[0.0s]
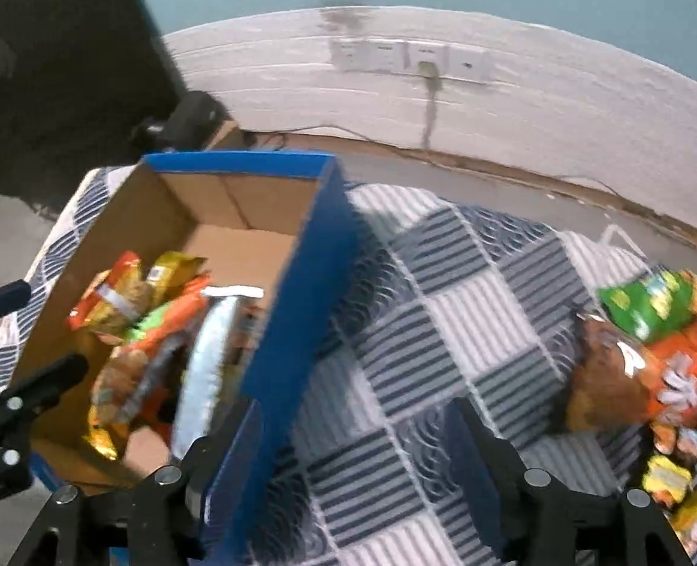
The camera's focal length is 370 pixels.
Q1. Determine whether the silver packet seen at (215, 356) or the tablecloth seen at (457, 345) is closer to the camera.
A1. silver packet

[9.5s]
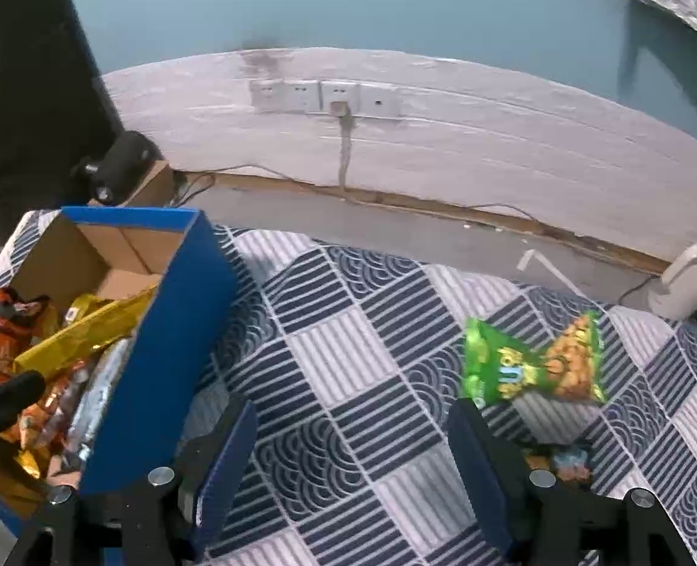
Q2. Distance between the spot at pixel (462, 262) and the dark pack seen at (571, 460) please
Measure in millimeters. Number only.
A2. 631

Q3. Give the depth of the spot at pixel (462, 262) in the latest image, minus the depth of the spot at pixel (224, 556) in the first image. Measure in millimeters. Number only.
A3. 642

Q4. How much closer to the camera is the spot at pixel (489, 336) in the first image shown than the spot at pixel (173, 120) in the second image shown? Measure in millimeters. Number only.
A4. 601

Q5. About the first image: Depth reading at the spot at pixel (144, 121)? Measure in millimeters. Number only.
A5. 848

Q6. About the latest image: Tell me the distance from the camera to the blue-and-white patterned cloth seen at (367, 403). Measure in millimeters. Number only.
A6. 301

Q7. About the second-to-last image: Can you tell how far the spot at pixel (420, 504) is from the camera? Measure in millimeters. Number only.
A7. 225

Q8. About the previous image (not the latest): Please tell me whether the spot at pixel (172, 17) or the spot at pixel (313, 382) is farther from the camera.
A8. spot at pixel (172, 17)

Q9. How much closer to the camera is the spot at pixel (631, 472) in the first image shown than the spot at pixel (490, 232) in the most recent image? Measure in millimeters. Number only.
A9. 667

